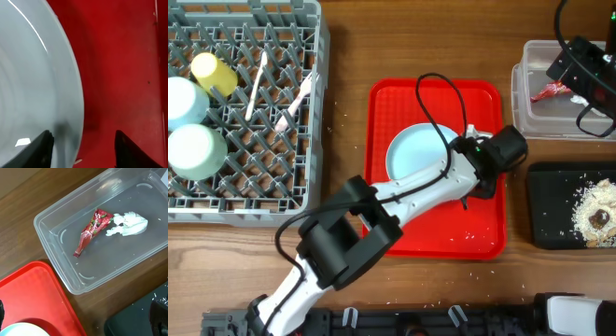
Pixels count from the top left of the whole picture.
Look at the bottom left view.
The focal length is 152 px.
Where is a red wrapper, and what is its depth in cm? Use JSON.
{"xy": [91, 231], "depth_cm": 37.3}
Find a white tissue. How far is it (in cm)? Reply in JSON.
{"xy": [128, 223], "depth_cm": 35.2}
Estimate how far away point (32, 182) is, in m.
0.459
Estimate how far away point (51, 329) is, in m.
0.369
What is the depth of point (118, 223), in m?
0.364
